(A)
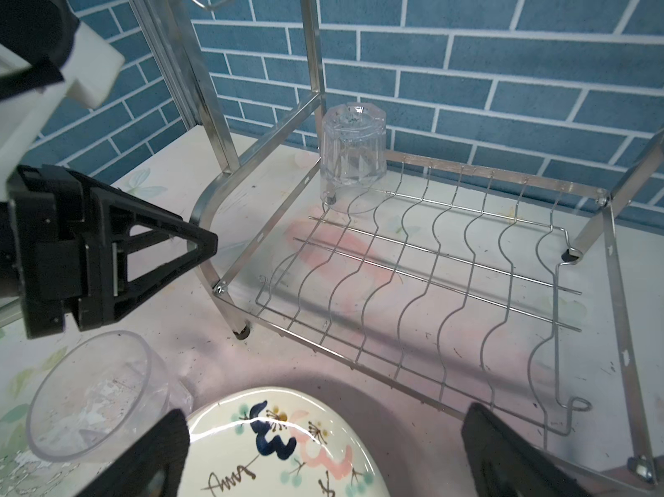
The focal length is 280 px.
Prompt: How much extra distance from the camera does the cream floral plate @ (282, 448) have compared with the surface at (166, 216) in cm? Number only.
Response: 5.7

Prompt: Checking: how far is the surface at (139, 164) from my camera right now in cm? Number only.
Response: 61.5

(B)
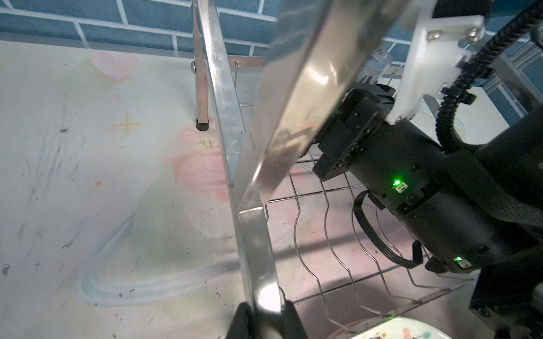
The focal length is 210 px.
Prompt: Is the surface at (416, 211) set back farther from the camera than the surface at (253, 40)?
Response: no

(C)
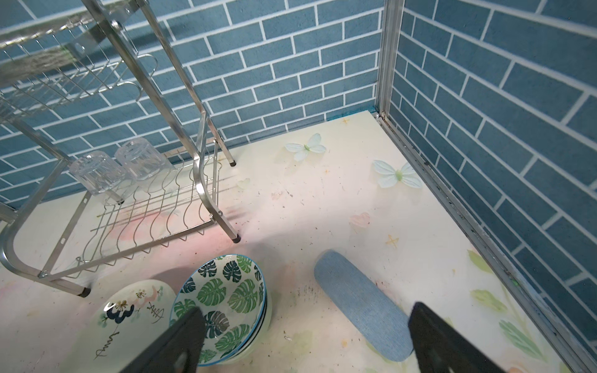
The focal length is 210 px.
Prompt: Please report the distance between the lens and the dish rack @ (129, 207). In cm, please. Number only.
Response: 55.1

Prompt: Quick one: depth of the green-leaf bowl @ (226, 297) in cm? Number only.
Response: 31.6

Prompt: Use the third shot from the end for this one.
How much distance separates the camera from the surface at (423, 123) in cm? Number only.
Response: 44.4

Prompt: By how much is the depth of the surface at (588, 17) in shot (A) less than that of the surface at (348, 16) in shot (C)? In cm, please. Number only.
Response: 18.4

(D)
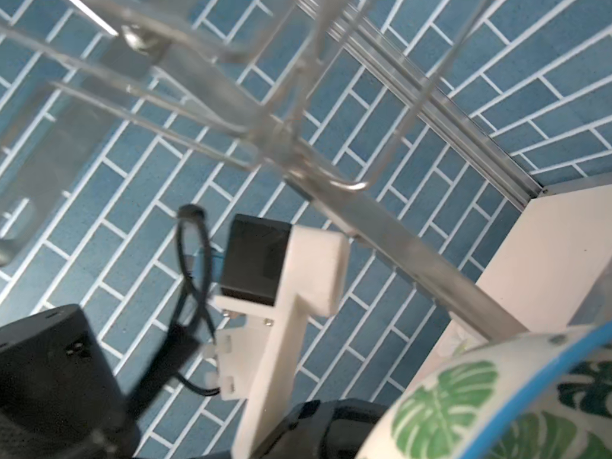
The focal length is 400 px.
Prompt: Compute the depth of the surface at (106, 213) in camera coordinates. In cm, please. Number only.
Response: 55.2

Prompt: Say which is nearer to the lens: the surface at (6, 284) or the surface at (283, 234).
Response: surface at (283, 234)

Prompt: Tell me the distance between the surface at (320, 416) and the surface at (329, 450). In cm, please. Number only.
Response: 2.9

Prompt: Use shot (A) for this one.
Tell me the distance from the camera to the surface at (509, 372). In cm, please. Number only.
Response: 26.4

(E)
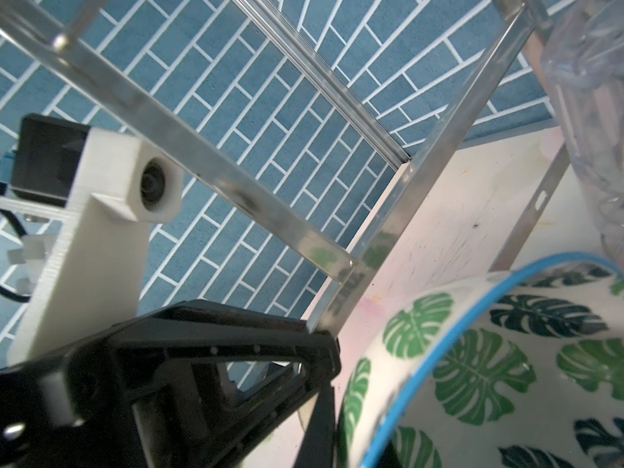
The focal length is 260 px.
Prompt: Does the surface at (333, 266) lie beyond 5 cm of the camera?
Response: yes

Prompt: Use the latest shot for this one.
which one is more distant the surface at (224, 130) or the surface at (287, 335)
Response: surface at (224, 130)

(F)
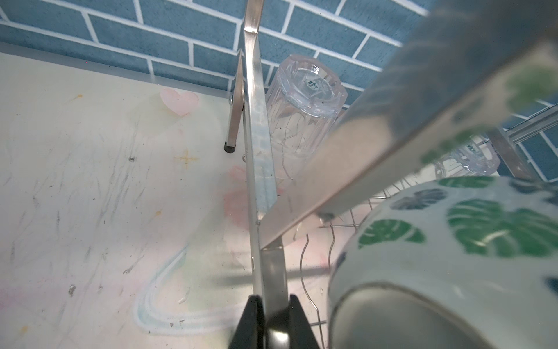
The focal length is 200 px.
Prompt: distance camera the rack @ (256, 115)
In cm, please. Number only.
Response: 10.7

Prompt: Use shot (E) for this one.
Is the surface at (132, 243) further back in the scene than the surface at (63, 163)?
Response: yes

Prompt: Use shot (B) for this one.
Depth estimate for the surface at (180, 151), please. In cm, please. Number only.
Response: 25.6

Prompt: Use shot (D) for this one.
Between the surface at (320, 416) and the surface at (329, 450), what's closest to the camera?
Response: surface at (329, 450)

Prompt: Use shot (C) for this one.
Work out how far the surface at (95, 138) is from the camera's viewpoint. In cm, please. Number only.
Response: 57.0

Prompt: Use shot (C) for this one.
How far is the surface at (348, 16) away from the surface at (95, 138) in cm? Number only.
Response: 71.7

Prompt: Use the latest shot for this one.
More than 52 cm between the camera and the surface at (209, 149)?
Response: no

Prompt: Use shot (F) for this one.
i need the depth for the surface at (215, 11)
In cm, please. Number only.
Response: 25.4

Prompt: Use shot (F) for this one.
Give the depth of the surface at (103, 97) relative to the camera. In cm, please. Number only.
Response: 25.9

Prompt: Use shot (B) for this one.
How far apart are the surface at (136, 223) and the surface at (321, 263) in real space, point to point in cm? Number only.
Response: 20.4

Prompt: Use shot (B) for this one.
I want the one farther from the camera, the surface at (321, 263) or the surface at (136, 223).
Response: surface at (321, 263)

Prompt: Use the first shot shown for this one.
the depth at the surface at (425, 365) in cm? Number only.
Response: 27.3

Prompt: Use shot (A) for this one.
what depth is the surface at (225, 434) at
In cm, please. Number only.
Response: 21.8

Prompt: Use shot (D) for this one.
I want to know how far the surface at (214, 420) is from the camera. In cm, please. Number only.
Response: 54.9

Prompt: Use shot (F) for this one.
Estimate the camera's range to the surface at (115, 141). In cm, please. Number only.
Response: 24.1

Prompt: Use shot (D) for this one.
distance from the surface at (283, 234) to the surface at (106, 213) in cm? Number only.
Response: 46.9

